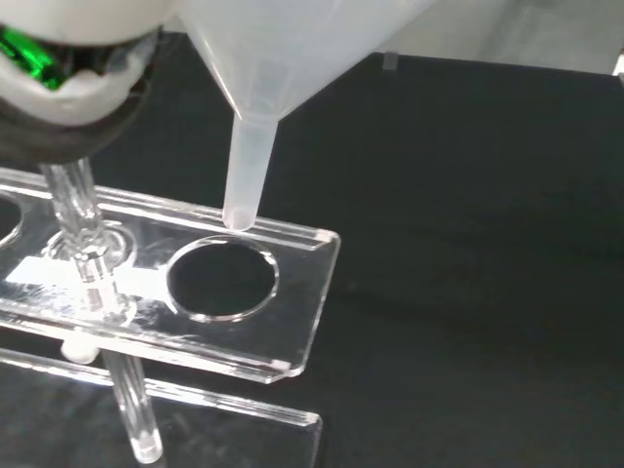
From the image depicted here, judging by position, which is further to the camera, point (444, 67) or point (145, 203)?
point (444, 67)

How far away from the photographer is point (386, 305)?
0.471 meters

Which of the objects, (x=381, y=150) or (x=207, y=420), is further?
(x=381, y=150)

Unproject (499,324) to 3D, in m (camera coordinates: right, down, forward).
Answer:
(0.142, 0.069, 0.462)

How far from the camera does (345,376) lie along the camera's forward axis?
0.424 meters

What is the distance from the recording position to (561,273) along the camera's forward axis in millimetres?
503

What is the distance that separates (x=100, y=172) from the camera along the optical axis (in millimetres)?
583

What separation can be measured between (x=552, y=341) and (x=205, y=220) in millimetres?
309

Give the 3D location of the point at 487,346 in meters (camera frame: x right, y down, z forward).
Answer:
(0.129, 0.084, 0.447)

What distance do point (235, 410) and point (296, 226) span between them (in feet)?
0.616

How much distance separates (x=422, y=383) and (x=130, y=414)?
0.201 m

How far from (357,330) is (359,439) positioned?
8.7 cm

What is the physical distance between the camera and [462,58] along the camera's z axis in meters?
0.800

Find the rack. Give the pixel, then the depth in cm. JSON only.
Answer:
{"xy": [302, 292], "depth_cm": 23.8}

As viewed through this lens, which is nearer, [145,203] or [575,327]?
[145,203]

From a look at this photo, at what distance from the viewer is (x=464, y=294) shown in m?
0.481

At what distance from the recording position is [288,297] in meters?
0.236

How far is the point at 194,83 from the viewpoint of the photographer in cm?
70.9
